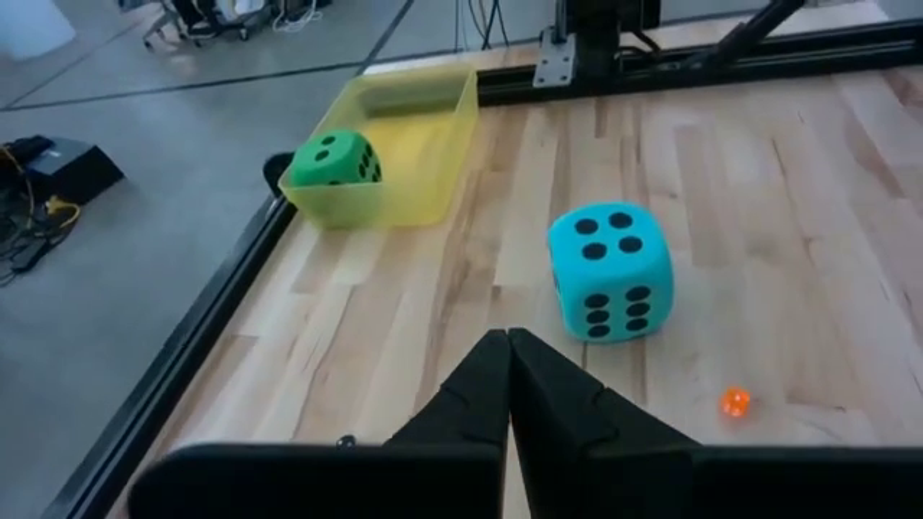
required lateral move for the teal die = right
the teal die depth value (cm) = 31.8
